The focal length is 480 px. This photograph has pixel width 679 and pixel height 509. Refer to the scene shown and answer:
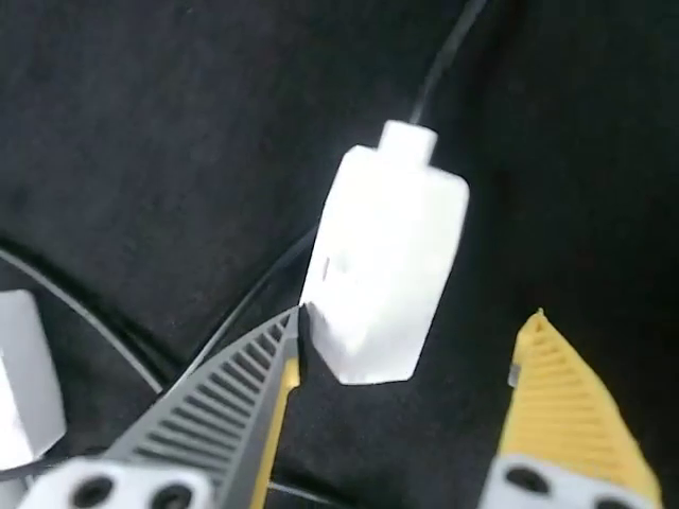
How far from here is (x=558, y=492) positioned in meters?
0.069

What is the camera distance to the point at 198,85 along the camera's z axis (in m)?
0.131

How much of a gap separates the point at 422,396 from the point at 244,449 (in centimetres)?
7.1

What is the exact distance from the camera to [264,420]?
95mm

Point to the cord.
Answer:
(451, 54)

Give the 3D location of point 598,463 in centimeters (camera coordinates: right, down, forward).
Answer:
(4.5, 3.5, 7.9)

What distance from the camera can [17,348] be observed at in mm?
146

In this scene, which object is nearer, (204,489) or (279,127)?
(204,489)

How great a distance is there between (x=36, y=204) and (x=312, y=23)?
9.7cm

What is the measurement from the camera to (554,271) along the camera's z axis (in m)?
0.128

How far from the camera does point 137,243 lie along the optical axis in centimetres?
14.3

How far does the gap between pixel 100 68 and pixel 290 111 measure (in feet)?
0.179

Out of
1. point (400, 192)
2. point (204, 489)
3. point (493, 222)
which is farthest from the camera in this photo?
point (493, 222)

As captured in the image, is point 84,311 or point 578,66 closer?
point 578,66

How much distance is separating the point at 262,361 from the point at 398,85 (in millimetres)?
76

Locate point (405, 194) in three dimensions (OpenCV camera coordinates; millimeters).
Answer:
(17, -12, 106)

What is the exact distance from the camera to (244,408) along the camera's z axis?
0.302 feet

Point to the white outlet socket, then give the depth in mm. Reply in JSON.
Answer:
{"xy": [387, 256], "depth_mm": 109}

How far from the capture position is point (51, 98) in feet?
0.453
